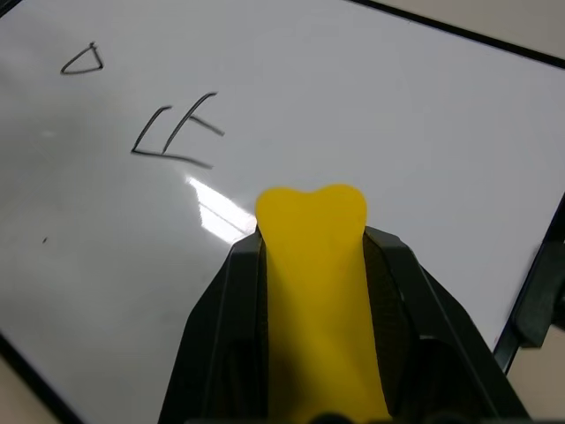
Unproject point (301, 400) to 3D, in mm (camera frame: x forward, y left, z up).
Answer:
(82, -6, -45)

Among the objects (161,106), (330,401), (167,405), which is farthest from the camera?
(161,106)

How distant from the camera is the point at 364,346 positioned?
0.278 feet

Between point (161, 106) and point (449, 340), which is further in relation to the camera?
point (161, 106)

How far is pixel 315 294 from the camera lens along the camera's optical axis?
9.0cm

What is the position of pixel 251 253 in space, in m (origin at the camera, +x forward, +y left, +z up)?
(0.083, 0.006, -0.010)

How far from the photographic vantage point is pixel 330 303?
0.089 meters

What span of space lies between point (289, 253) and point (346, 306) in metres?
0.020

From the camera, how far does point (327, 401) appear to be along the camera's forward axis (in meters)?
0.081

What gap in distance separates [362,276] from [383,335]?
1.9 cm

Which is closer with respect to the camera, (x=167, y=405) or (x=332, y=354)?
(x=167, y=405)

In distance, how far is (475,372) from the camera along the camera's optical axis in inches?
2.23

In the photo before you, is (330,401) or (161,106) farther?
(161,106)

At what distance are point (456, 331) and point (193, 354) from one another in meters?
0.047

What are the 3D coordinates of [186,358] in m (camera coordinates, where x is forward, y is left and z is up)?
(0.060, 0.016, -0.026)

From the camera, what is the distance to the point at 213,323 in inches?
2.55

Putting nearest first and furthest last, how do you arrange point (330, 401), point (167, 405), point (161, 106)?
point (167, 405)
point (330, 401)
point (161, 106)

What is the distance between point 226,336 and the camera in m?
0.062

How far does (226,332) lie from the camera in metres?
0.062

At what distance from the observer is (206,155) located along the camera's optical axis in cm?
15.7

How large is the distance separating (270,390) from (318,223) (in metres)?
0.045

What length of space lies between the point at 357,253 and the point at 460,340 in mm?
38

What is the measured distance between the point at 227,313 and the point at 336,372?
0.035m
